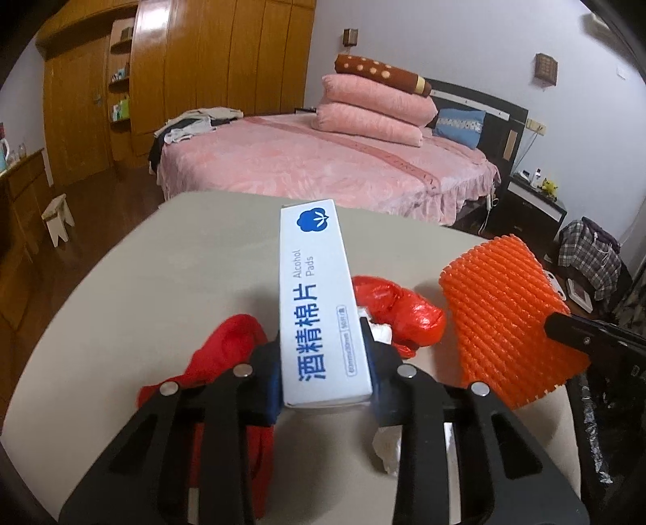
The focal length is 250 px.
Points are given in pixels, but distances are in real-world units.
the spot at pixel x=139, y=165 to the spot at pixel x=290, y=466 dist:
3112mm
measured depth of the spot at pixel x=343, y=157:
802mm
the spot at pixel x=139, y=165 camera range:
2059mm
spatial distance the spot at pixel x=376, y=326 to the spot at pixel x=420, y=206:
720mm
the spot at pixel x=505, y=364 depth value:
128mm
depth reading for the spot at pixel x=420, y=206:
784mm
